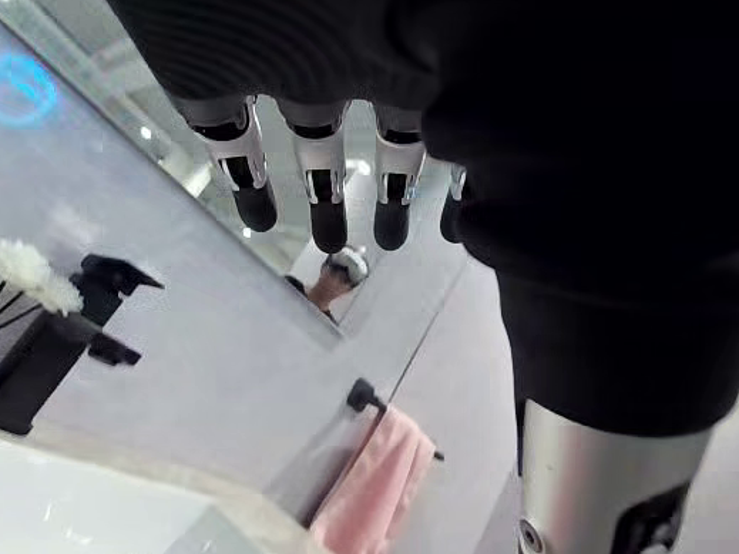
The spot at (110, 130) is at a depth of 46.7 centimeters.
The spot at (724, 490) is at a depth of 93.1 centimeters.
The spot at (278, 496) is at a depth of 68.6 centimeters.
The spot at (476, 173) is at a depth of 6.3 centimeters.
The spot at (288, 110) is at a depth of 13.2 centimeters.
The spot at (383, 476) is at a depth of 81.8 centimeters.
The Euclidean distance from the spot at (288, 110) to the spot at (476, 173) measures 8.6 centimeters.
